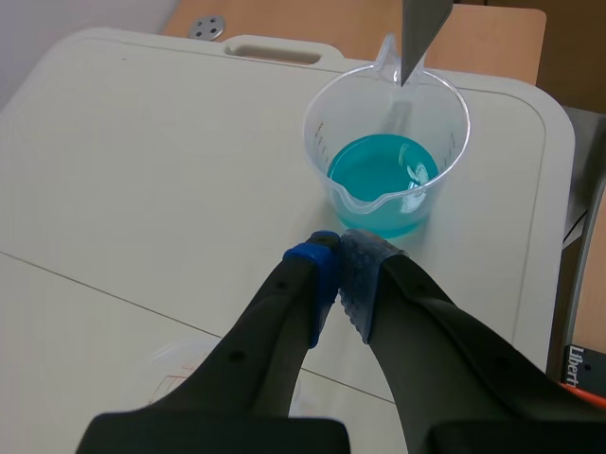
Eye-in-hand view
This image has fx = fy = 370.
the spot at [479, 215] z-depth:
26 cm
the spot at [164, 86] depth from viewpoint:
38 cm
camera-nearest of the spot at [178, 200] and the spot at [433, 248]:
the spot at [433, 248]
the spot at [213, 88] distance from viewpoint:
36 cm
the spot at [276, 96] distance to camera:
35 cm
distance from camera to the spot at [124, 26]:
66 cm
